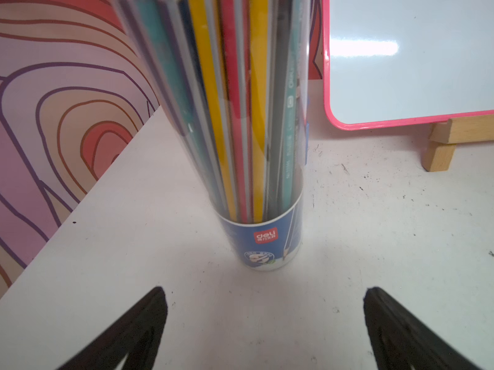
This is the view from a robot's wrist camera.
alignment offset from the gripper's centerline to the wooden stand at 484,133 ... 185 mm to the right / 44 mm up.
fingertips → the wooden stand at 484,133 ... 220 mm.
